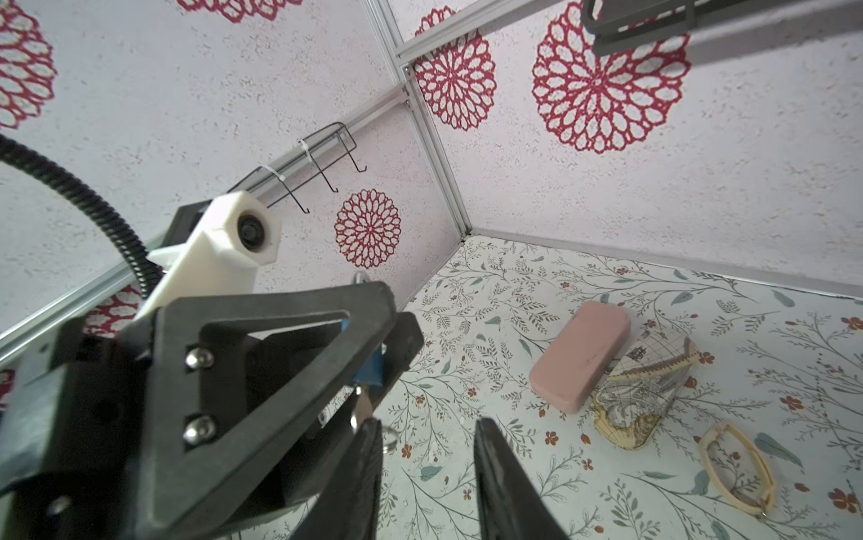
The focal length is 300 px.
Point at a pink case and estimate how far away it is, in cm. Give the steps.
Pixel: (567, 370)
Edge pixels: (547, 400), (615, 306)
Apparent span = sqrt((615 - 547)^2 + (400 - 306)^2) = 116 px
True span: about 16.5 cm
Distance = focal length * true span / apparent span = 300 * 16.5 / 116 = 42.7 cm
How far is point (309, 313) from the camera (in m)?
0.103
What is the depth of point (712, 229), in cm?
46.4
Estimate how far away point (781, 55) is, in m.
0.321
